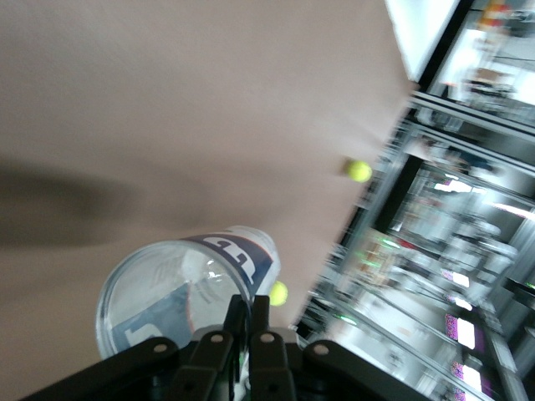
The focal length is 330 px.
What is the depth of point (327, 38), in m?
0.554
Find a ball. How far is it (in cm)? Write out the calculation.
Pixel: (359, 170)
Edge pixels: (346, 166), (371, 175)
Size in the image = √((371 − 346)² + (175 − 166)²) = 27 px
True size ≈ 7.9 cm
Distance from the camera = focal length × true size ÷ size in the image = 330 × 7.9 ÷ 27 = 96.6 cm
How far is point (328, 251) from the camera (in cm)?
130.4
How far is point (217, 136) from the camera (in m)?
0.446
